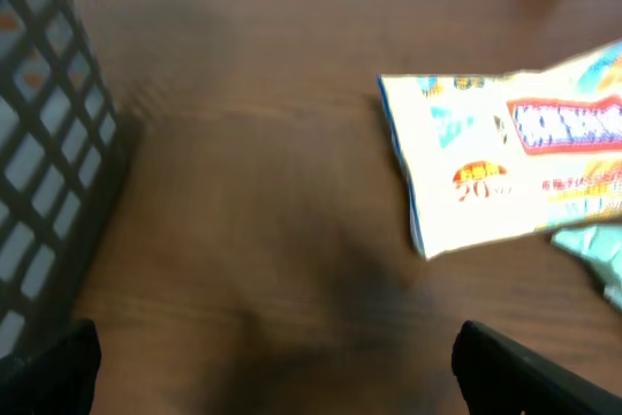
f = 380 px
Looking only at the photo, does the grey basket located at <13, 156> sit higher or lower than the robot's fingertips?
Higher.
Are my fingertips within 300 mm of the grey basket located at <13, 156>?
Yes.
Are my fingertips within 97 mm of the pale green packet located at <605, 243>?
No.
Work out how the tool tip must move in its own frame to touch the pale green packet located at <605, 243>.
Right 181 mm; down 33 mm; forward 102 mm.
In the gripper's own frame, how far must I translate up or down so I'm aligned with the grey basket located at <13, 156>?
Up 21 mm.
